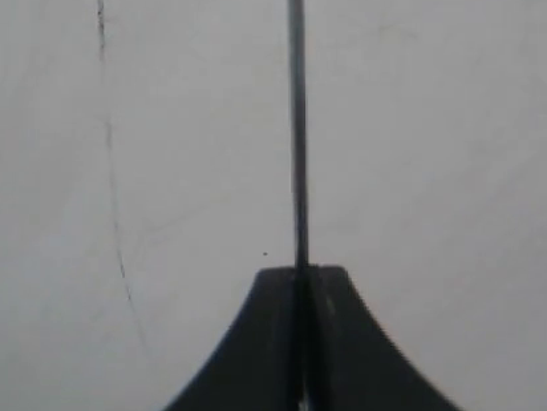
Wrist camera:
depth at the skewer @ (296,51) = 0.227 m
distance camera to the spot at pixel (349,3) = 0.214 m
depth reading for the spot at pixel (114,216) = 0.288 m
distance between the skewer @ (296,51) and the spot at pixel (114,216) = 0.114 m
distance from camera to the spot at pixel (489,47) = 0.206 m
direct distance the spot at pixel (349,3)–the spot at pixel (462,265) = 0.104 m
